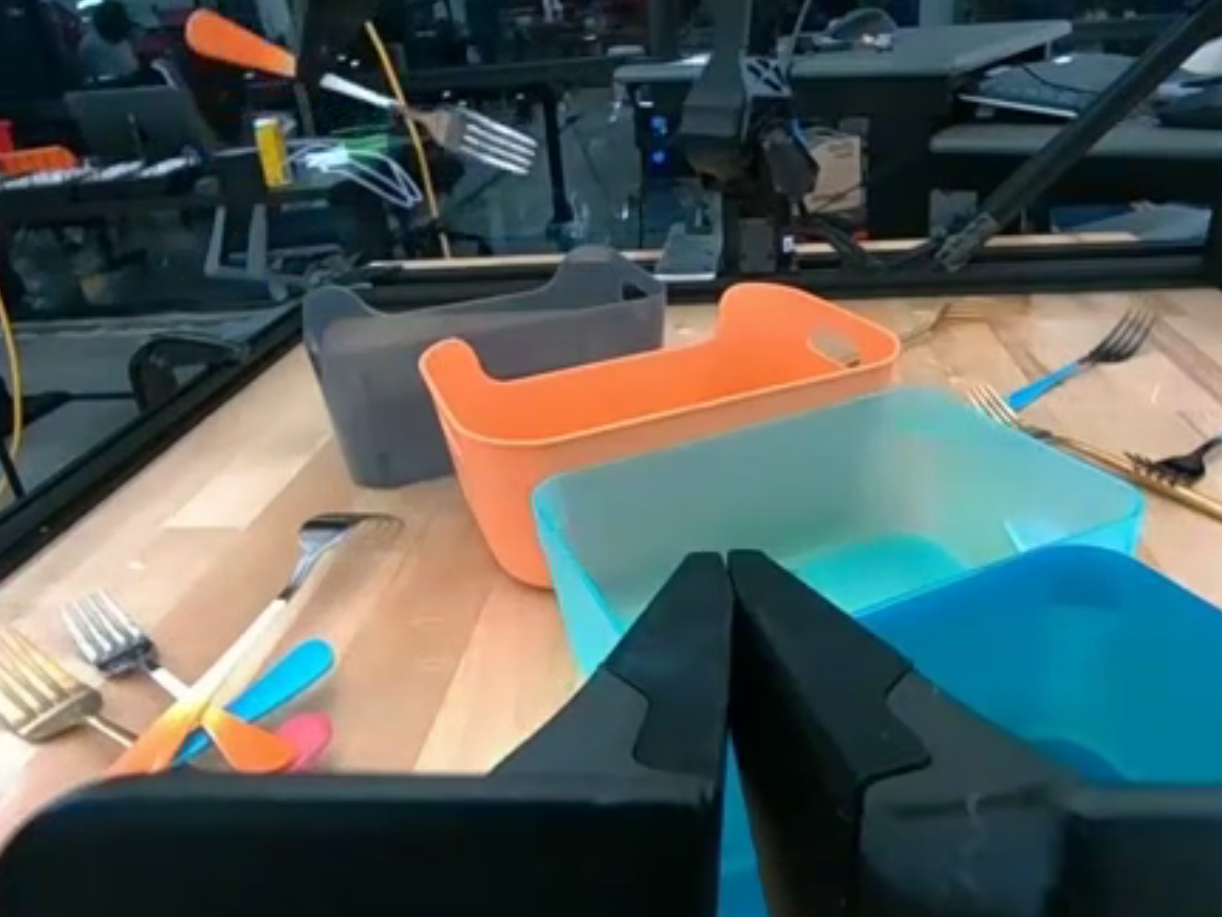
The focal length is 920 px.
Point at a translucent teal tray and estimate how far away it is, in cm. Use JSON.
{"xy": [886, 491], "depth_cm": 40.7}
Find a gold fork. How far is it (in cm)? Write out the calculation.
Pixel: (43, 700)
Edges: (20, 735), (67, 672)
Size in the image = √((67 - 20)² + (735 - 672)²) = 79 px
True size ≈ 2.8 cm
Distance from the camera = focal length · true size / size in the image = 920 · 2.8 / 79 = 32.6 cm
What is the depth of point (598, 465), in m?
0.347
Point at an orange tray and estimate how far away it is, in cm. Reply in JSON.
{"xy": [799, 352], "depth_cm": 47.0}
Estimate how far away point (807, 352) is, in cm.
46.5
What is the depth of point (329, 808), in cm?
3.4
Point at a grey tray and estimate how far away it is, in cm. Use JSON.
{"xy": [564, 324], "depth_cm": 48.6}
